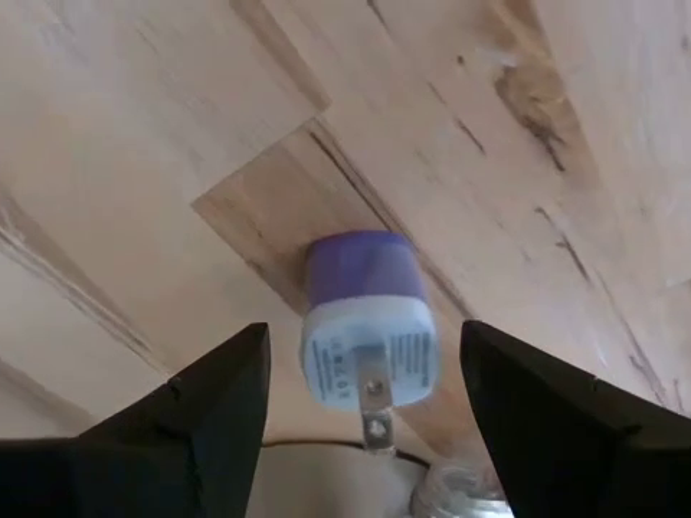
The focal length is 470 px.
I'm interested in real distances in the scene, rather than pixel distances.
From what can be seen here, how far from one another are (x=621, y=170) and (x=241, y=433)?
110 mm

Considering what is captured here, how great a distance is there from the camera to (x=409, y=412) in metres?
0.17

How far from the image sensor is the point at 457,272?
0.14m

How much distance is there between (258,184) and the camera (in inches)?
4.52

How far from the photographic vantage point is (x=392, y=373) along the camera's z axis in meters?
0.11

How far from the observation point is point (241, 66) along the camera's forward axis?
0.324 feet

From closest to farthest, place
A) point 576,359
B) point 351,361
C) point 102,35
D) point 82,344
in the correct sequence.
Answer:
point 102,35 < point 351,361 < point 82,344 < point 576,359

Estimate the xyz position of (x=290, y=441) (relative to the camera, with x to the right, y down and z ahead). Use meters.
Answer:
(-0.022, 0.072, 0.183)

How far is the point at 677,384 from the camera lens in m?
0.17

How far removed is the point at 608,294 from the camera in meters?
0.14

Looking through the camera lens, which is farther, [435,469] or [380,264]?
[435,469]

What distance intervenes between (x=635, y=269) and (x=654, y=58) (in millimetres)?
62

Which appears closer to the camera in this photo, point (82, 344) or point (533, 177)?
point (533, 177)

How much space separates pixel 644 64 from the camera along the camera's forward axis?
4.12 inches

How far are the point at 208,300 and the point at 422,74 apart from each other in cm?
8.4

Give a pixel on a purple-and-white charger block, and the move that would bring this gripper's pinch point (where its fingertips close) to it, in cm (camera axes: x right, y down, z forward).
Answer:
[362,324], offset (-0.3, -0.3, -0.1)

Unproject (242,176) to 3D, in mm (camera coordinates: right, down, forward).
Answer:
(-25, -20, 113)

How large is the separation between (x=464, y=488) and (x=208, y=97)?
0.539 ft
